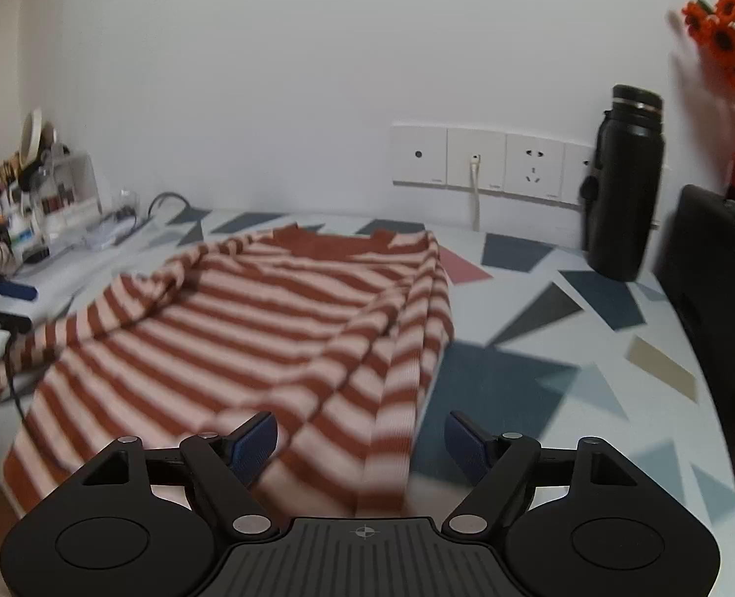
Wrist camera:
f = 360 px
(1) what is distance of pixel (x=417, y=24) to the camera
In millimetres, please.
Solution: 417
(2) What's the camera depth reading for pixel (x=185, y=173) (millimetres)?
Solution: 708
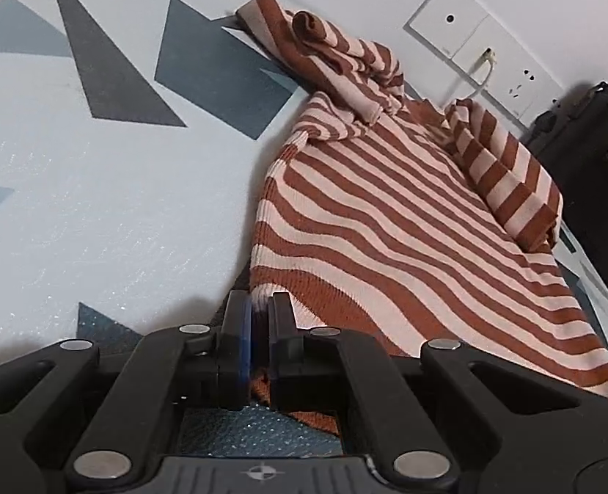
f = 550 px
(3) what is distance of pixel (x=40, y=424) to the camera
In millimetres, please.
Solution: 68
(4) What's the camera depth reading for pixel (x=287, y=34) (millimetres)?
Solution: 390
